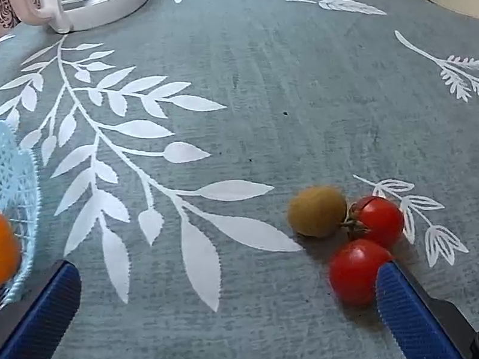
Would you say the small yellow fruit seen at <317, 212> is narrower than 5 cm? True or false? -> true
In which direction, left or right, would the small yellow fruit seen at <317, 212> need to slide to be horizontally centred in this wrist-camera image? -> left
